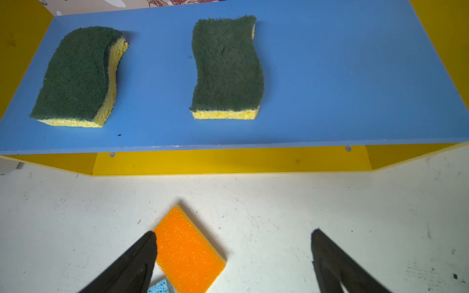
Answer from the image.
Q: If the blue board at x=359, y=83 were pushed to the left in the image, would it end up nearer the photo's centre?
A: Yes
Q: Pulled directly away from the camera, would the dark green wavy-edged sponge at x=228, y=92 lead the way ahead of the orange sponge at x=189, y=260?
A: No
